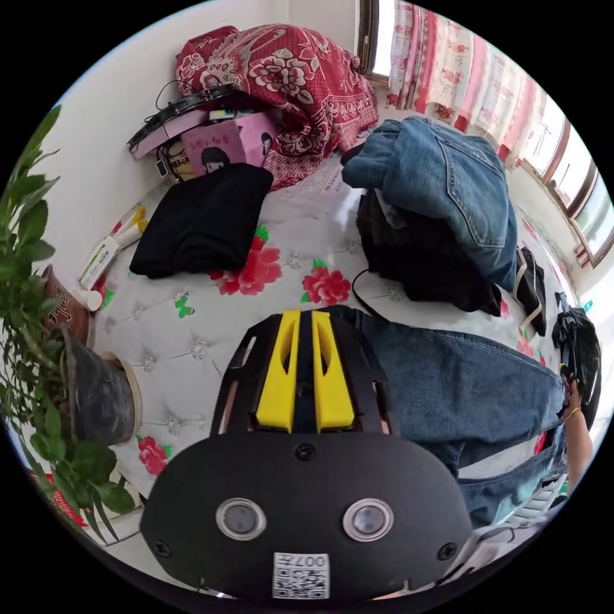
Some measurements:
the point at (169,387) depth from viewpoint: 0.247 metres
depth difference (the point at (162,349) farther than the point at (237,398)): 0.205 metres
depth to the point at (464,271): 0.235 metres
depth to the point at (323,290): 0.322 metres
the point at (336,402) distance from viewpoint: 0.067 metres
